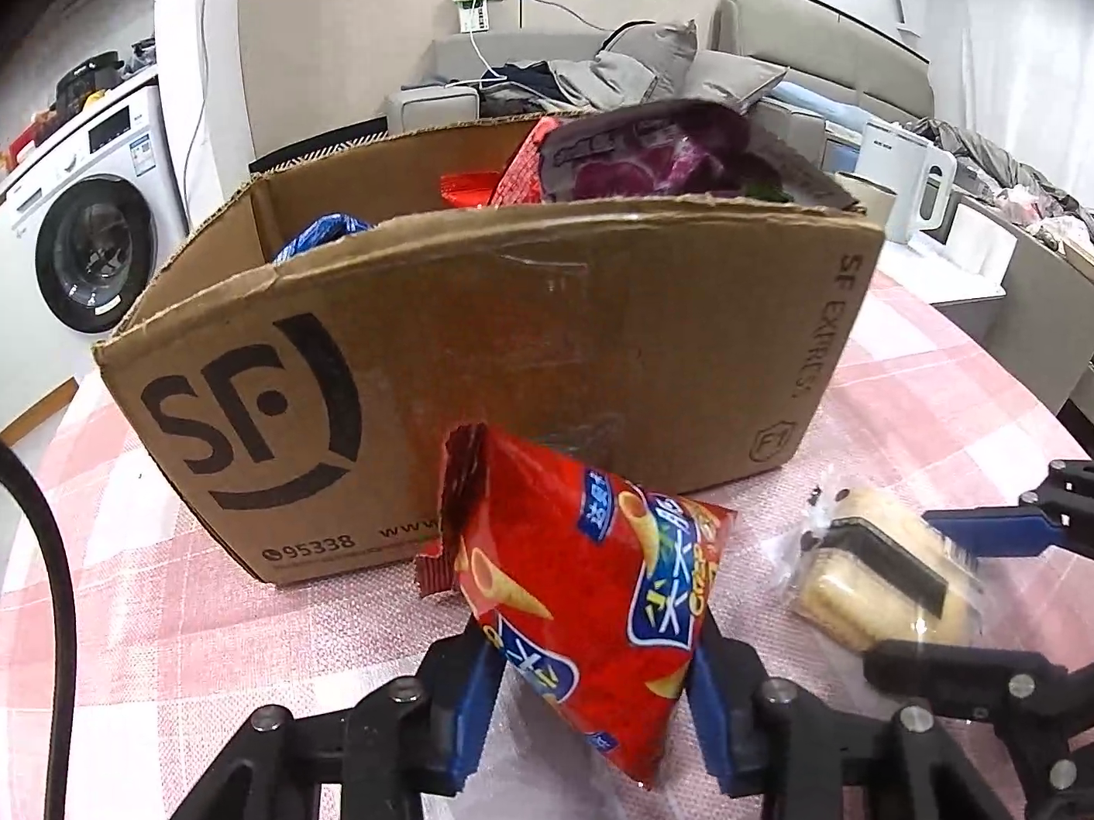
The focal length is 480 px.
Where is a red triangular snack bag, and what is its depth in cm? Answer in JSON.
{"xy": [590, 602], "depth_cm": 9.0}
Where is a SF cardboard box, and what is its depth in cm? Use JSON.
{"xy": [528, 347], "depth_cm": 10.5}
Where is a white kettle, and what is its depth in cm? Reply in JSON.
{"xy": [907, 176], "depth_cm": 71.3}
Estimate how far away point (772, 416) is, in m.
0.161
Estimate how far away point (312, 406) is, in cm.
9.6
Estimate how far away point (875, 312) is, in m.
0.334
